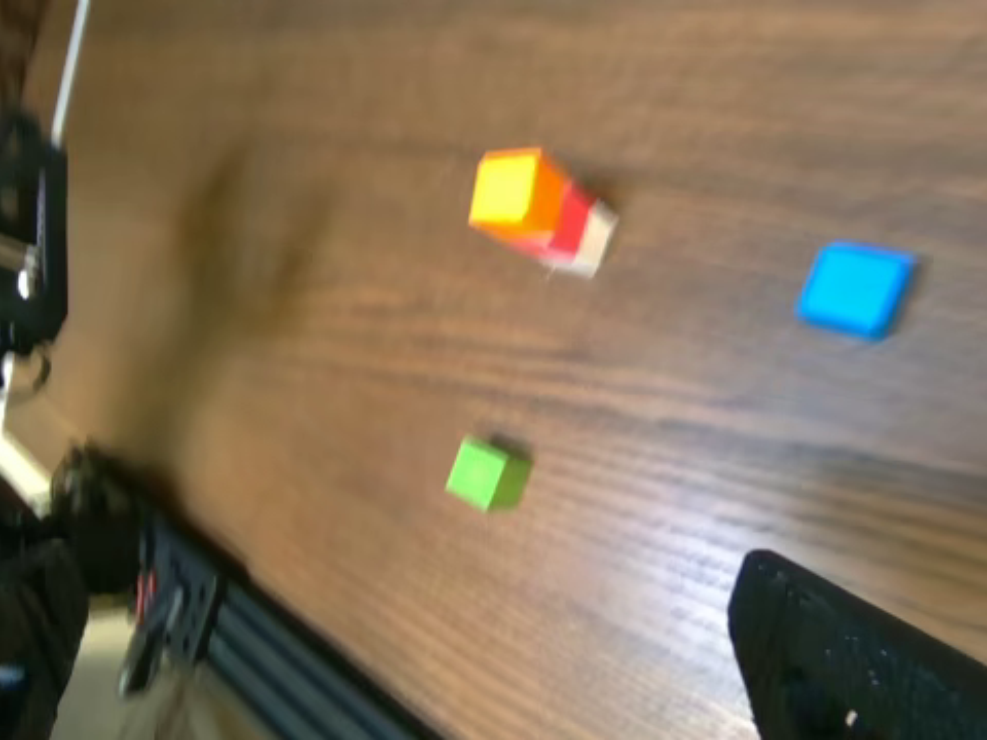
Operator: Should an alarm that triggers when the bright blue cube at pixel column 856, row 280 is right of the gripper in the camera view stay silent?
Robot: no
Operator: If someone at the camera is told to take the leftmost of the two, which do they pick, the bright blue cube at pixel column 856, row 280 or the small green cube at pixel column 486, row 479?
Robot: the small green cube
